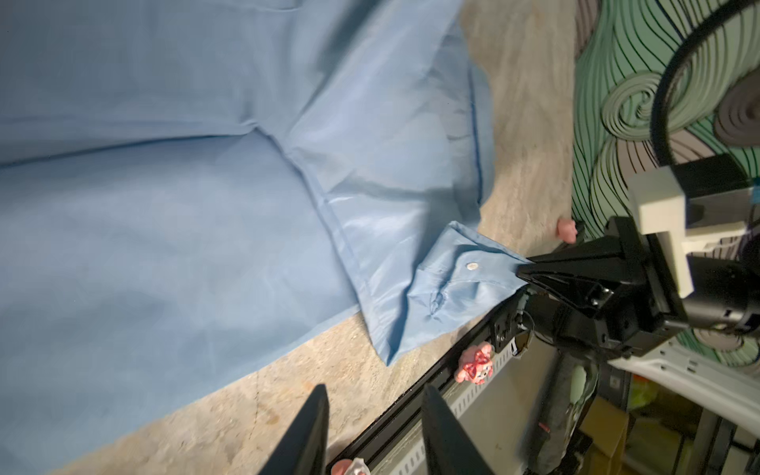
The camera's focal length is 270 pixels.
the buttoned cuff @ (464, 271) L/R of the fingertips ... right
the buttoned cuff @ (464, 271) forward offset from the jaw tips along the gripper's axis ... 17.9 centimeters
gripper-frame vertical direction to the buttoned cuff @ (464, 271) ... down
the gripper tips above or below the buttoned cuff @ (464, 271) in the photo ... below
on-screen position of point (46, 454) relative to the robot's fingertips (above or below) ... below
